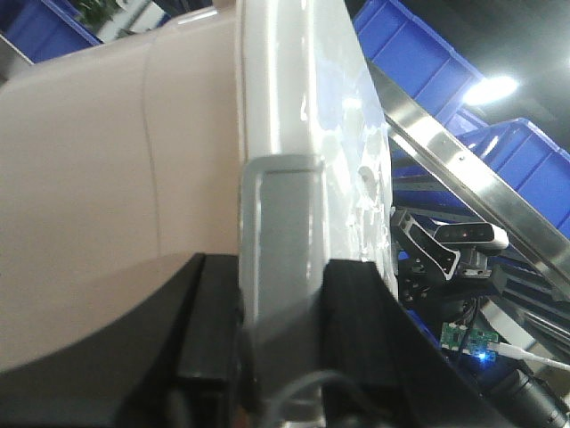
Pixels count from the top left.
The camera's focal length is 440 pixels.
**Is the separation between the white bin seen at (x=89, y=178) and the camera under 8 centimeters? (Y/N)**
N

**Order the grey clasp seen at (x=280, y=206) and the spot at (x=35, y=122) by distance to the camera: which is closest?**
The grey clasp seen at (x=280, y=206)

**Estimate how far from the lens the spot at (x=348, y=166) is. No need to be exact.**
15 centimeters

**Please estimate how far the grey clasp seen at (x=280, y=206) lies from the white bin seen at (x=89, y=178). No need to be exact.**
8 centimeters

